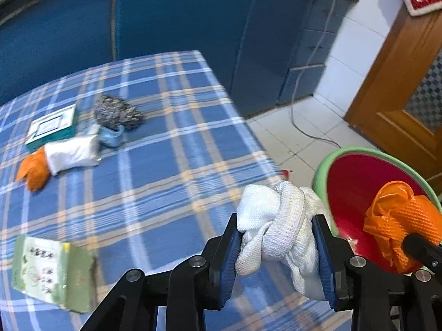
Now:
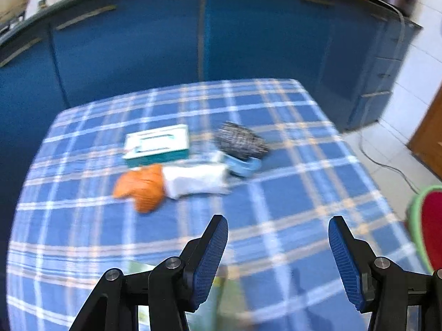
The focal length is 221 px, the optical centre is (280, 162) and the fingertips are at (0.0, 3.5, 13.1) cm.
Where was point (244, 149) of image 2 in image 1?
[115, 119]
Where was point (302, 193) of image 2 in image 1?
[169, 158]
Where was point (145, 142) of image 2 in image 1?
[41, 126]
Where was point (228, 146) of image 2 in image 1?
[102, 118]
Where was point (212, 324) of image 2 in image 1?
[64, 294]
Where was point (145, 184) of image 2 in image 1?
[34, 164]
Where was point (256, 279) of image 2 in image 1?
[112, 250]
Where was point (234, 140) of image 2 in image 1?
[107, 111]
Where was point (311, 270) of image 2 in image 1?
[167, 239]
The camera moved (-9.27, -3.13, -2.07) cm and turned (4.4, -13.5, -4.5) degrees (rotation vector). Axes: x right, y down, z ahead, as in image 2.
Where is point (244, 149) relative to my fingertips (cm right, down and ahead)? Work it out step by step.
Same point in image 1: (115, 119)
Lens distortion: too large to triangulate
Depth ≈ 26.6 cm
Right of the camera = (x − centre x) × depth / focal length = (244 − 280) × 26.6 / 221 = -4.3 cm
Down from the camera = (y − centre y) × depth / focal length = (149 − 162) × 26.6 / 221 = -1.6 cm
From the fingertips = (right, down, depth) − fingertips = (-4.3, -1.6, 26.6) − (0.0, 3.5, 13.1) = (-4.3, -5.1, 13.5) cm
Between the fingers? no
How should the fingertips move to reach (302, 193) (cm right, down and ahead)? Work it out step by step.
Same point in image 1: (169, 158)
Lens distortion: too large to triangulate
Depth ≈ 26.2 cm
Right of the camera = (x − centre x) × depth / focal length = (302 − 280) × 26.2 / 221 = 2.6 cm
Down from the camera = (y − centre y) × depth / focal length = (193 − 162) × 26.2 / 221 = 3.7 cm
From the fingertips = (right, down, depth) − fingertips = (2.6, 3.7, 26.2) − (0.0, 3.5, 13.1) = (2.6, 0.2, 13.1) cm
Between the fingers? no
